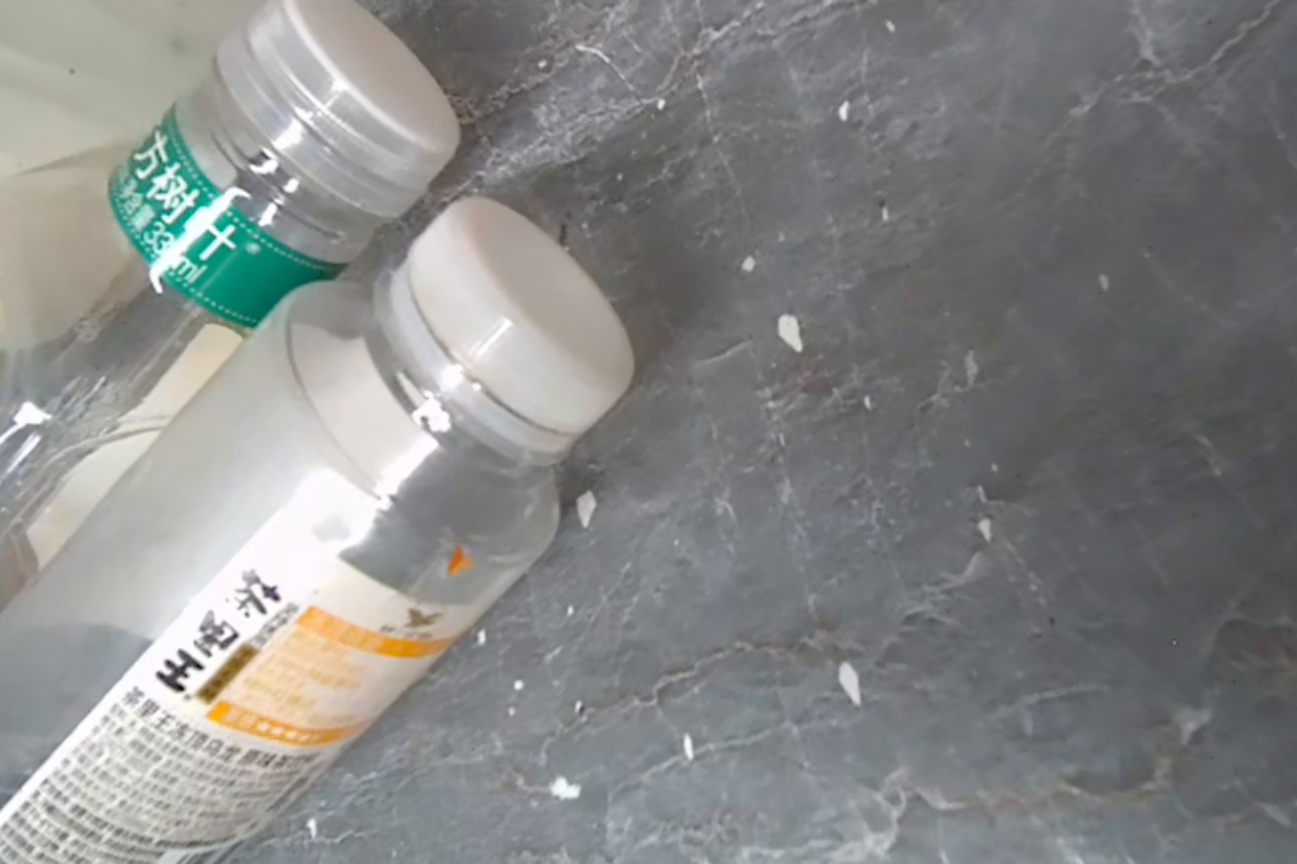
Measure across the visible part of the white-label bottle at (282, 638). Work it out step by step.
Real size ≈ 5.4 cm
Edge pixels: (116, 489), (375, 721)
Apparent size = √((375 − 116)² + (721 − 489)²) = 348 px
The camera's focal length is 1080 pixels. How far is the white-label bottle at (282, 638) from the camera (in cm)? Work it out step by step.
Depth = focal length × real size ÷ apparent size = 1080 × 5.4 ÷ 348 = 16.8 cm
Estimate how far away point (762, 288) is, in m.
0.194
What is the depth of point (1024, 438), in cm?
17.3
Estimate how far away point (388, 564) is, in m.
0.160
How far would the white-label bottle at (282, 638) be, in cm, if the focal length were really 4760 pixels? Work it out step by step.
Depth = focal length × real size ÷ apparent size = 4760 × 5.4 ÷ 348 = 73.9 cm
